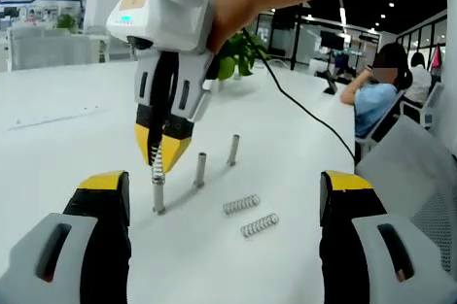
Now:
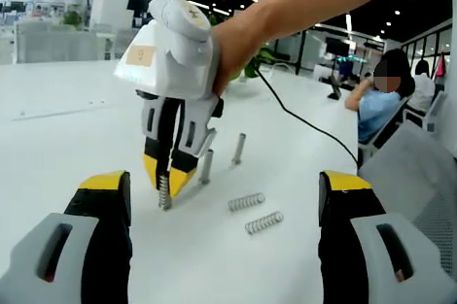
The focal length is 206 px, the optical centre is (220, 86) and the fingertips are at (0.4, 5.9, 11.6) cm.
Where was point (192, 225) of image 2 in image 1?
[187, 229]
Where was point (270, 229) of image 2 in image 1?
[266, 232]
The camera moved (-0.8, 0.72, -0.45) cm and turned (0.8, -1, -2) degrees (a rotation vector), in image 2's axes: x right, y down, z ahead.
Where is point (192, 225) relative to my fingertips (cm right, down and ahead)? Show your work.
Match in image 1: (187, 229)
Lens distortion: too large to triangulate
Depth by eye ≈ 20.5 cm
Right of the camera ≈ -3.4 cm
Down from the camera ≈ 16.9 cm
From the fingertips = (right, down, depth) - fingertips = (-3.4, 16.9, 20.5) - (0.4, 5.9, 11.6) = (-3.8, 11.0, 8.9) cm
Between the fingers? no
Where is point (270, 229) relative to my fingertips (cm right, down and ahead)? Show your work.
Match in image 1: (266, 232)
Lens distortion: large, but it mostly cancels out here
Corrected for the turn = (266, 232) rotated by (-0.8, 1, 2) degrees = (265, 239)
Parallax in y = 239 - 229 = 10 px
Pixels from centre = 239 - 86 = 153 px
Depth = (focal length · move down - pixels from centre · move ahead) / parallax = (206 · 0.72 - 153 · (-0.45)) / 10 = (148.32 - (-68.85)) / 10 = 217.17 / 10 = 21.7 cm
Right of the camera ≈ 6.6 cm
Down from the camera ≈ 19.0 cm
From the fingertips = (right, down, depth) - fingertips = (6.6, 19.0, 21.7) - (0.4, 5.9, 11.6) = (6.2, 13.1, 10.1) cm
Between the fingers? no
